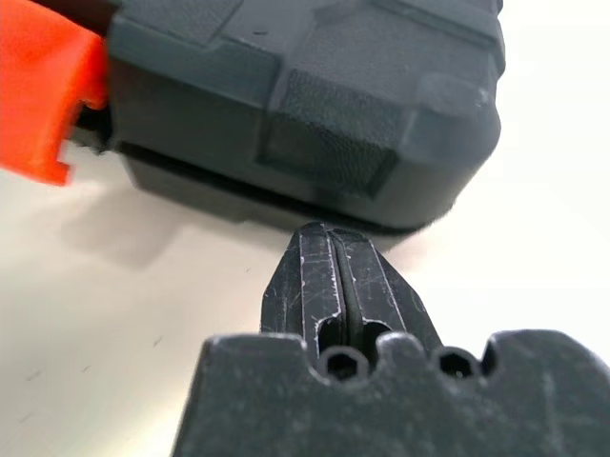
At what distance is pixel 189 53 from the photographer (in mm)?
81

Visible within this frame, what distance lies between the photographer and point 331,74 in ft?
0.278

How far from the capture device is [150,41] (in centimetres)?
8.1

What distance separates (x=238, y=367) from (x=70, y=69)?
0.075 metres

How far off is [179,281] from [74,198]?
0.046 meters

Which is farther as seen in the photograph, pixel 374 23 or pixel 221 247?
pixel 221 247

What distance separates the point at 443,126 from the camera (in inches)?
3.44

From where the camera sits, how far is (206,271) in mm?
123

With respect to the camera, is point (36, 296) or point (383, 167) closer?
point (383, 167)

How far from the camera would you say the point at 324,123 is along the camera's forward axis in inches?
3.26

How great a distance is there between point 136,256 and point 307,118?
0.249 ft

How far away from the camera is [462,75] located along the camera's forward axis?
0.095 m

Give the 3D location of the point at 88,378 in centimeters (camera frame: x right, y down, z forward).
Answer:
(-6.1, 4.4, 10.8)

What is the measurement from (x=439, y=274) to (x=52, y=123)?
4.81 inches

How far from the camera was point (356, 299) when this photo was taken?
0.065m

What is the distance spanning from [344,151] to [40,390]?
0.105 metres

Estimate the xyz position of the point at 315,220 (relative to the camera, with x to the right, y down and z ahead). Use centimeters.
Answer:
(0.4, -0.2, 10.9)

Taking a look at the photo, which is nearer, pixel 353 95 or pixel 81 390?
pixel 353 95

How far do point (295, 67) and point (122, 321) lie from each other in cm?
9.0

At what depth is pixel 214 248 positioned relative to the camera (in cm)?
12.6

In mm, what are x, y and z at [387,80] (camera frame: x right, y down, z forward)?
(20, -34, 88)
